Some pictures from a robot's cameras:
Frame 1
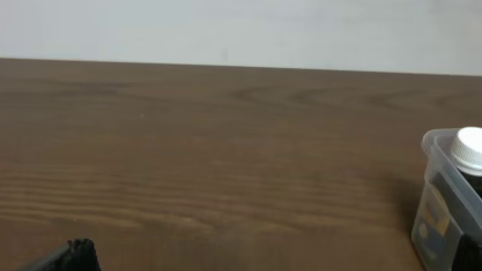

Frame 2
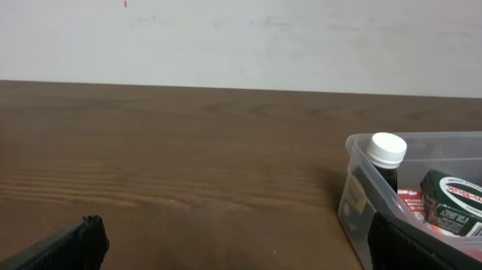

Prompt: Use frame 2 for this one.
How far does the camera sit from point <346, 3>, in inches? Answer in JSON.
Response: {"value_in": 21.0}

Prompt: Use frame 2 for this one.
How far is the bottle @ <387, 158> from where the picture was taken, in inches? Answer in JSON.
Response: {"value_in": 9.7}

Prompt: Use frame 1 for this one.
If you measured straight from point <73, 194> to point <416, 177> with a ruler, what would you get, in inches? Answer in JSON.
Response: {"value_in": 13.4}

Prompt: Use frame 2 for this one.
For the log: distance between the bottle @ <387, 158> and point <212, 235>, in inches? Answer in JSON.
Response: {"value_in": 7.3}

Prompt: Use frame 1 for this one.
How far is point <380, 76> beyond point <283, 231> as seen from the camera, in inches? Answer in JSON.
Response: {"value_in": 10.6}

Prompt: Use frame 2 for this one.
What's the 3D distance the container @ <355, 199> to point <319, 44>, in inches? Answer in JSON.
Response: {"value_in": 15.4}

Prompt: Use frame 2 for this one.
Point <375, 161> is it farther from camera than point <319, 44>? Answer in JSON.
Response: {"value": false}

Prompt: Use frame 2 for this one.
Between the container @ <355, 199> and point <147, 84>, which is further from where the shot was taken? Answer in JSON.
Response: {"value": "point <147, 84>"}

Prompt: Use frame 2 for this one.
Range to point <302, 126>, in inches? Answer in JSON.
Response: {"value_in": 19.4}

